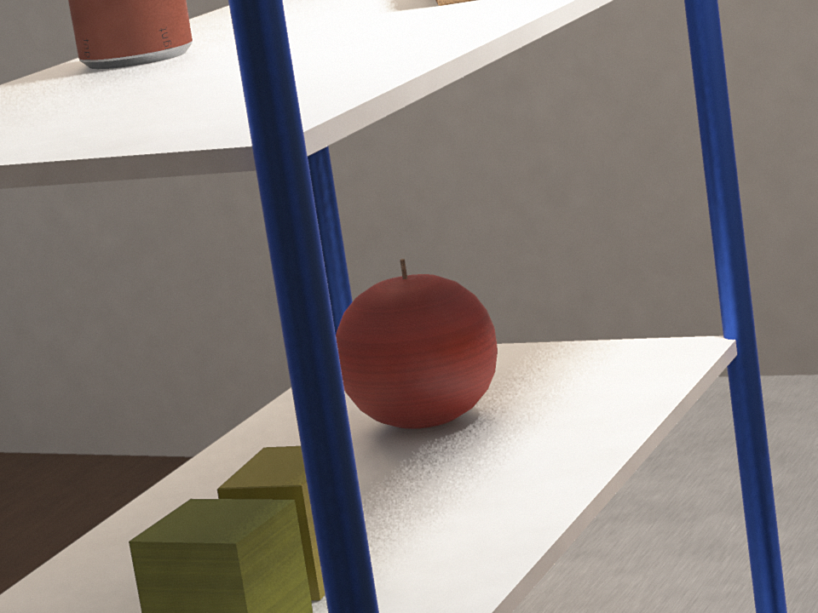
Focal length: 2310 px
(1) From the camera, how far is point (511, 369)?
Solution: Approximately 4.2 ft.
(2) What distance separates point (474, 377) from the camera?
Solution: Approximately 3.8 ft.
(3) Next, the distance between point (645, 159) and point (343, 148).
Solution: Approximately 2.1 ft.
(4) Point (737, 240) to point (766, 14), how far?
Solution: Approximately 9.6 ft.
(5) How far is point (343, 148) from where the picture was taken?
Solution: Approximately 15.1 ft.
